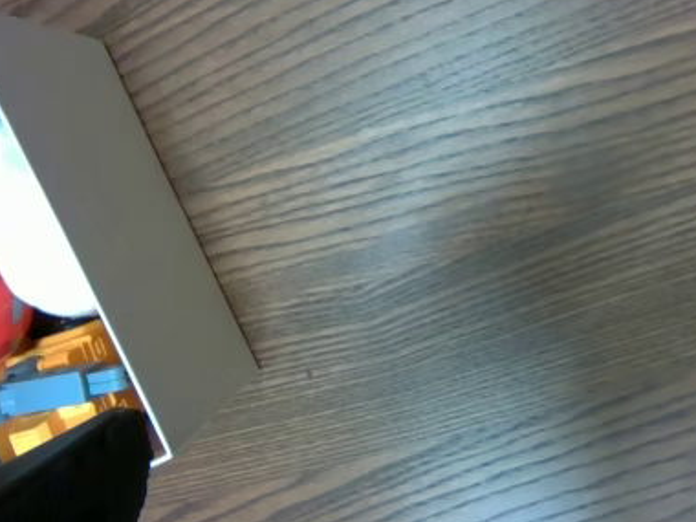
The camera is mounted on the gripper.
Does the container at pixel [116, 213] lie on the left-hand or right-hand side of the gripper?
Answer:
My answer: left.
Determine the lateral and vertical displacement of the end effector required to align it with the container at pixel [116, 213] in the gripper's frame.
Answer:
The gripper should go 5.2 inches left and 1.1 inches down.
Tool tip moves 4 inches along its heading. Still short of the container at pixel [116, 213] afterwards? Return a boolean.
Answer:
True
